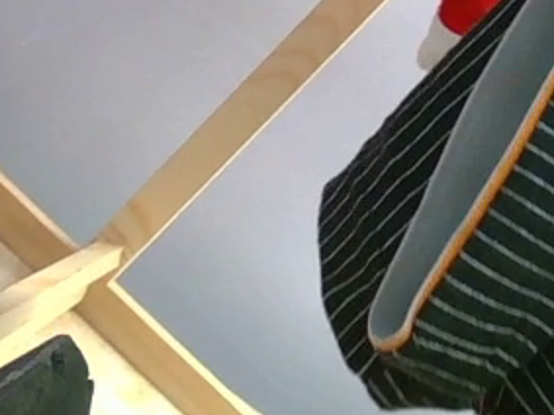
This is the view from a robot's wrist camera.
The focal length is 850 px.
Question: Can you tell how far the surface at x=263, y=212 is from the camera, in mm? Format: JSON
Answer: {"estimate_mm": 589}

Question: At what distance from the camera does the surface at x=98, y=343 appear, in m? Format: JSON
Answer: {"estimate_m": 0.462}

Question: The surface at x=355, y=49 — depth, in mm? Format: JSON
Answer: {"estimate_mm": 562}

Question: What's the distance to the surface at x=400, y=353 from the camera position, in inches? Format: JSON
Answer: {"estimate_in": 6.2}

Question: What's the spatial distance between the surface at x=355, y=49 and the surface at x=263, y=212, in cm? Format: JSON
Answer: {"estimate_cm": 12.7}

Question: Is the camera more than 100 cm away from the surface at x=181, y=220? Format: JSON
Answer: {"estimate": false}

